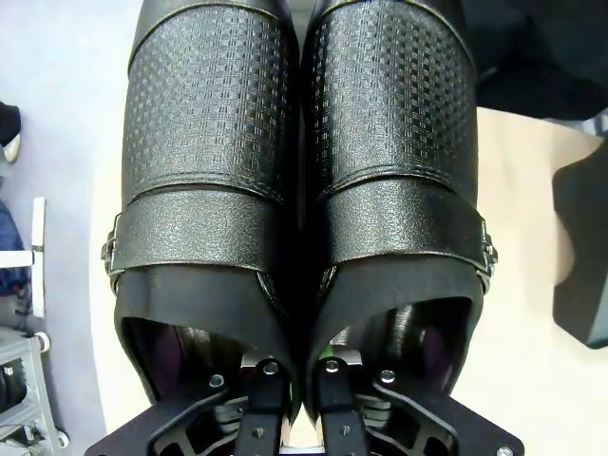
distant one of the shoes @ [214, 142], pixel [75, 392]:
pixel [75, 392]
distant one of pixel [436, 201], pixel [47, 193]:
pixel [47, 193]
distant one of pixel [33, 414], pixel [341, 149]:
pixel [33, 414]
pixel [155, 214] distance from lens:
3.9 inches
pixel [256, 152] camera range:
4.3 inches
